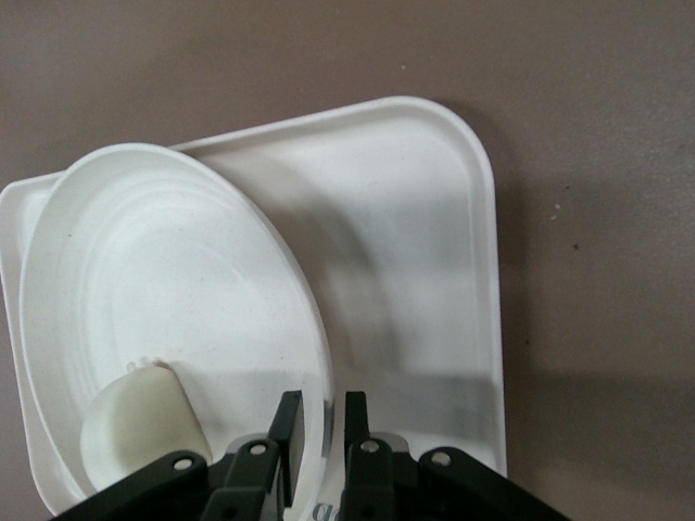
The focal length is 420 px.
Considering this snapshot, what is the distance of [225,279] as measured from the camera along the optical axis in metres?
0.190

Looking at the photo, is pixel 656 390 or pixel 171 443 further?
pixel 171 443

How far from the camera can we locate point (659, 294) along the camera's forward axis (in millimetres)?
128

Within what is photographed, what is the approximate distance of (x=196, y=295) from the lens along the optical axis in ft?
0.656

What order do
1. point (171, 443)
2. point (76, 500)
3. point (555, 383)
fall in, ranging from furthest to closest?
point (76, 500)
point (171, 443)
point (555, 383)

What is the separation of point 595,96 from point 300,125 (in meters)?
0.104

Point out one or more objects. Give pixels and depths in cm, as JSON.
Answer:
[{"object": "tray", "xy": [434, 271], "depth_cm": 15.4}, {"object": "bun", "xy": [136, 429], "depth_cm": 18.7}, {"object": "plate", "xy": [163, 326], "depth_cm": 21.3}]

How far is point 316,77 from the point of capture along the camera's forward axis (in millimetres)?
170

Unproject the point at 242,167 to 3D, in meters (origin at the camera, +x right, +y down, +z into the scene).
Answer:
(-0.048, -0.042, 0.188)

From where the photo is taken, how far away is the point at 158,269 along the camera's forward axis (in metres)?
0.208

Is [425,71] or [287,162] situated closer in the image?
[425,71]

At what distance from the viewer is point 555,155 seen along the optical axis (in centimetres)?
13.6

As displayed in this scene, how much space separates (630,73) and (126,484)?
0.179 m

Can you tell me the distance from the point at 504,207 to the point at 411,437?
9.6cm

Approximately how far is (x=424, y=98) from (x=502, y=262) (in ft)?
0.214

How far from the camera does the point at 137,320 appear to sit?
0.725 feet

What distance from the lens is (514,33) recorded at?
137 mm

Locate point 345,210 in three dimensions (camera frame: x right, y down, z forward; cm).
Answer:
(-0.2, -2.1, 16.7)
